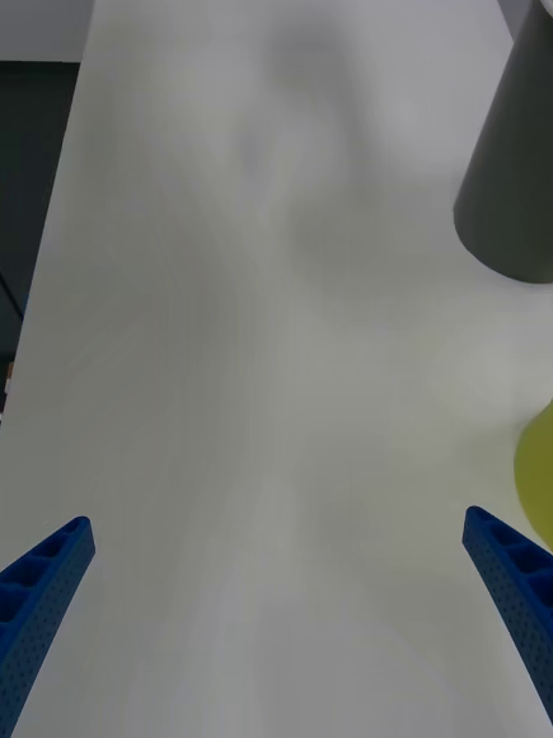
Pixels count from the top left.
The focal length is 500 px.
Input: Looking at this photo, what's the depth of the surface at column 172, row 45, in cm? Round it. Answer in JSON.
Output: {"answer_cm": 67}
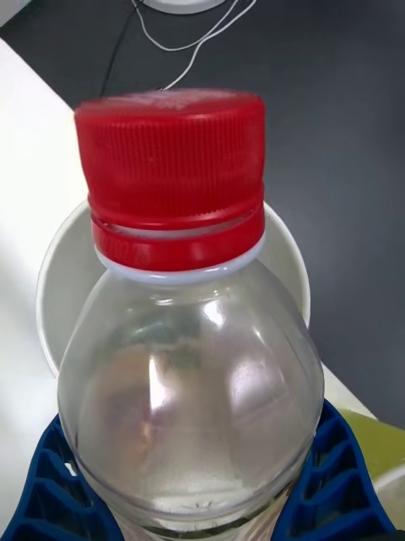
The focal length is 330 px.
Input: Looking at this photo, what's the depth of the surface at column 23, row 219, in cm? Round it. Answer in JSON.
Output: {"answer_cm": 51}
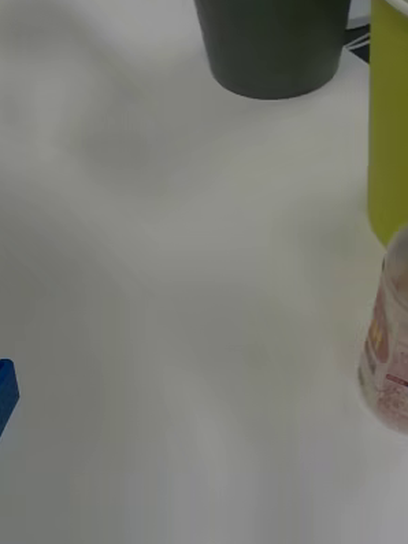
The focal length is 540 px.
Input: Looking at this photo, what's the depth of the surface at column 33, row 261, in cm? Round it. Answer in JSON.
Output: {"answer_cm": 49}
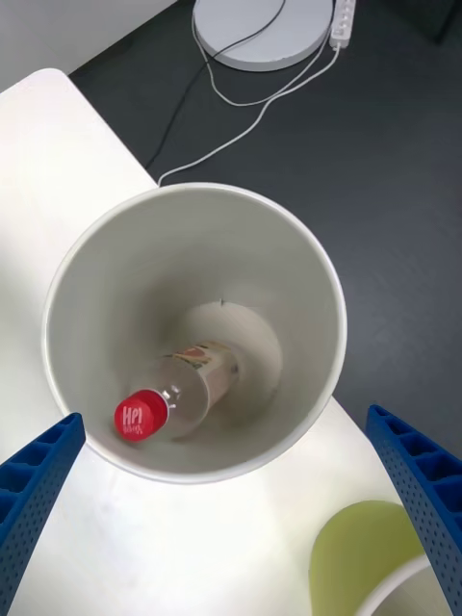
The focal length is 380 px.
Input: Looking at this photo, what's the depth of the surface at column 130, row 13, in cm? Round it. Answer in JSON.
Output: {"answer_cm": 161}
